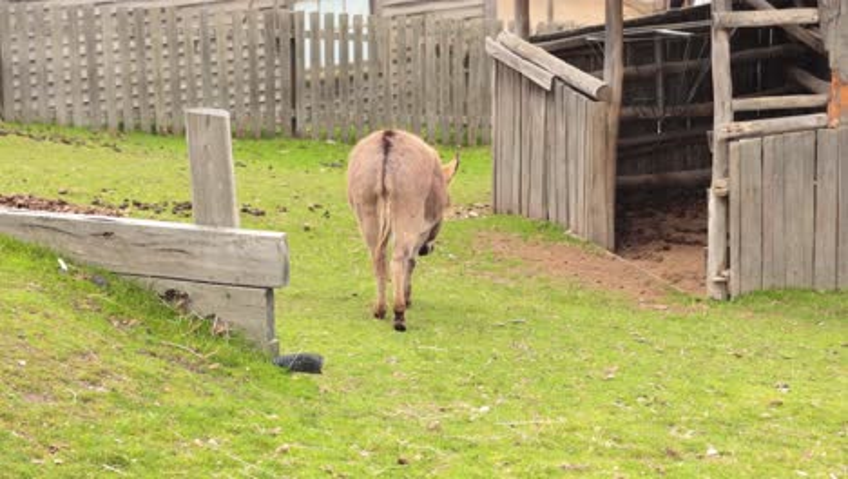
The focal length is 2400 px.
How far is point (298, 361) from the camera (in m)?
14.12
